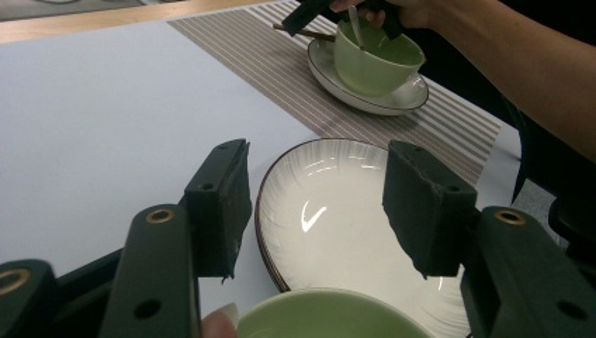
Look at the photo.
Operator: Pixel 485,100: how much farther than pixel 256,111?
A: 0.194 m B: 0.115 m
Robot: A
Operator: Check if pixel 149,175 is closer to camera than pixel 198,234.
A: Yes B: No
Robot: B
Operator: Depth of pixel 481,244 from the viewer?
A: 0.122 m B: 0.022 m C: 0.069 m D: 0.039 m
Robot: C
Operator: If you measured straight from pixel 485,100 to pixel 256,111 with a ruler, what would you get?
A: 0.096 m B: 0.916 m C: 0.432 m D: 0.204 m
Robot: C
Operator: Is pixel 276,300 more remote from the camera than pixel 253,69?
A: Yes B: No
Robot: B
